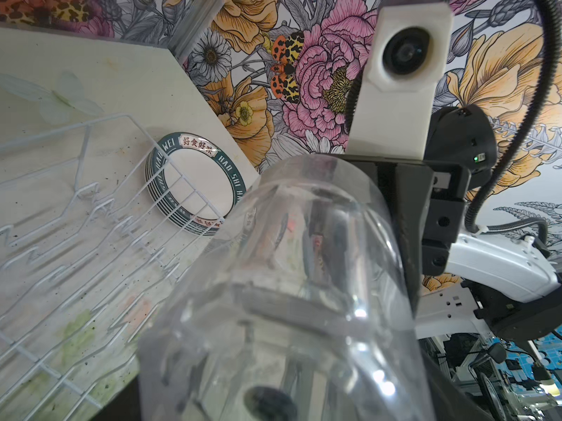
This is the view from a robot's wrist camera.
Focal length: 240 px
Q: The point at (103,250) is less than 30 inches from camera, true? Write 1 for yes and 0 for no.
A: 1
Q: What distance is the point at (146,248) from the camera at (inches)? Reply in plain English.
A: The estimated depth of the point at (146,248) from the camera is 14.7 inches.
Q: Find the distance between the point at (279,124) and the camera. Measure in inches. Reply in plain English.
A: The distance between the lens and the point at (279,124) is 27.0 inches.
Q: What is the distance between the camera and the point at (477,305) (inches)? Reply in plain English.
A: From the viewpoint of this photo, the point at (477,305) is 13.9 inches away.
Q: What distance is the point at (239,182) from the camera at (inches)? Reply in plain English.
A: In camera coordinates, the point at (239,182) has a depth of 21.2 inches.
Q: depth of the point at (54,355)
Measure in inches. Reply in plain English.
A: The camera sees the point at (54,355) at a depth of 10.3 inches.
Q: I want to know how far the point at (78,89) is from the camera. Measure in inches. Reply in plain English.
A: The distance between the camera and the point at (78,89) comes out to 15.8 inches.
